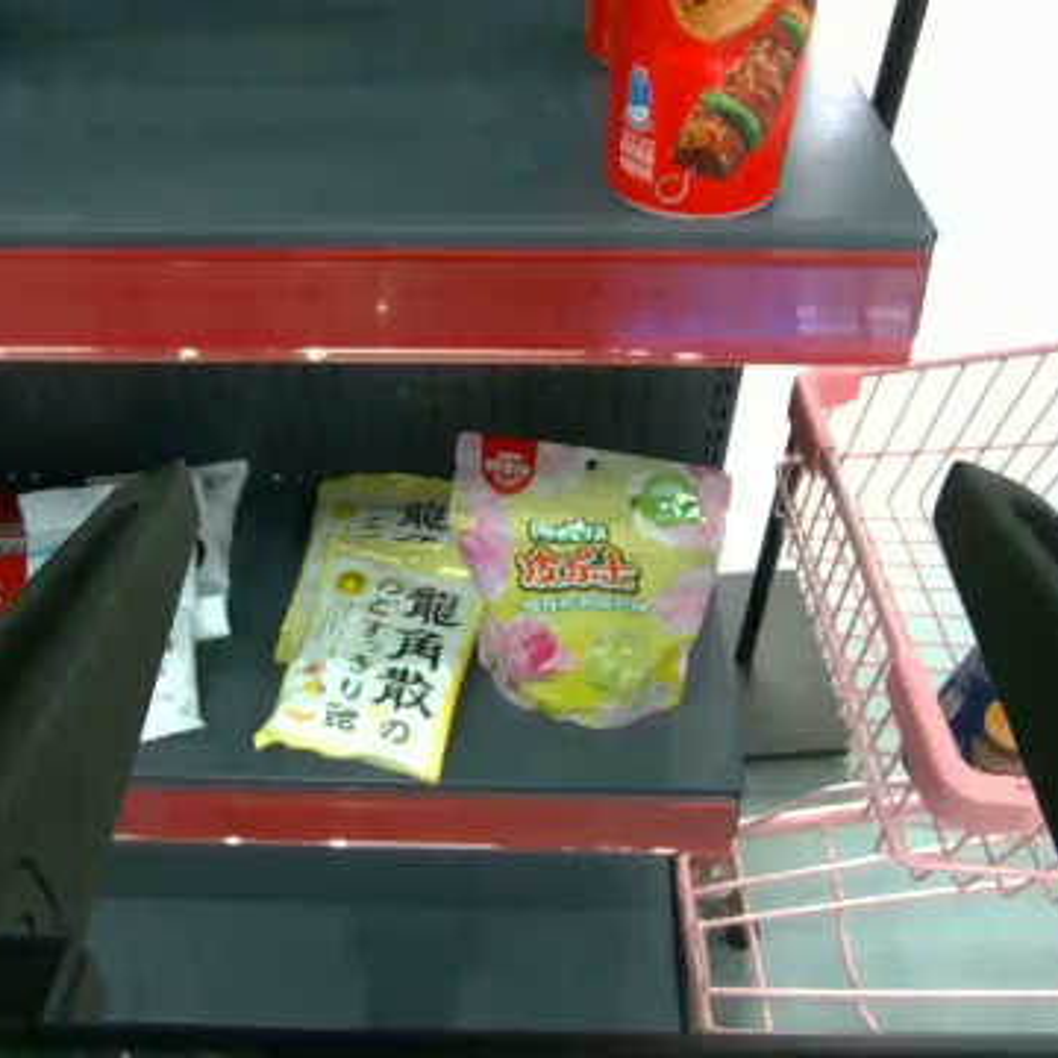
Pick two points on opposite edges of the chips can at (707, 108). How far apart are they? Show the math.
Actual span ≈ 6.1 cm
Opposite edges: (612, 108), (794, 108)
Span in pixels = 794 − 612 = 182 px
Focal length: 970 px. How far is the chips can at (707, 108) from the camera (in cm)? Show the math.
Depth = focal length × actual span ÷ span in pixels = 970 × 6.1 ÷ 182 = 32.5 cm
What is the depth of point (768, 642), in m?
1.287
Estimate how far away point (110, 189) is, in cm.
37.0
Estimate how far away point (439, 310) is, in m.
0.349
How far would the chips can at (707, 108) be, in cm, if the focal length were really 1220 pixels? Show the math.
Depth = focal length × actual span ÷ span in pixels = 1220 × 6.1 ÷ 182 = 40.9 cm
